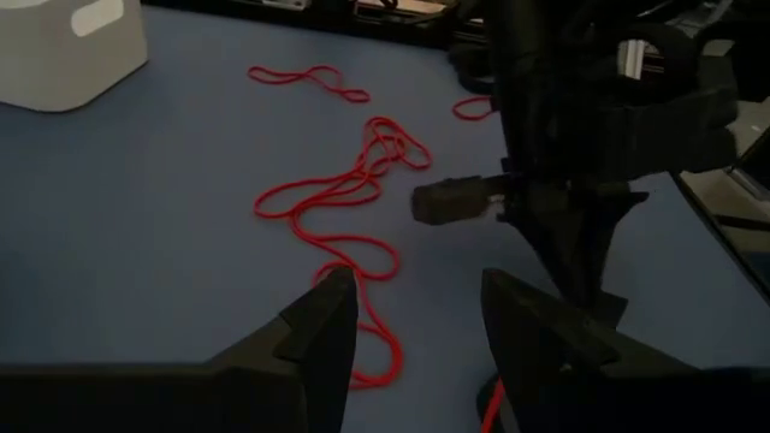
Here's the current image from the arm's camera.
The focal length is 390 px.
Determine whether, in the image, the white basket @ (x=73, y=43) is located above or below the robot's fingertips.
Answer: Above.
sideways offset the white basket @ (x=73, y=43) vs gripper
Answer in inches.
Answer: Left by 9.7 inches.
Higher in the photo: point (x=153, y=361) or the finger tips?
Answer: The finger tips.
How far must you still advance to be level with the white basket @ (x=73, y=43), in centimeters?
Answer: 22.0 centimeters.
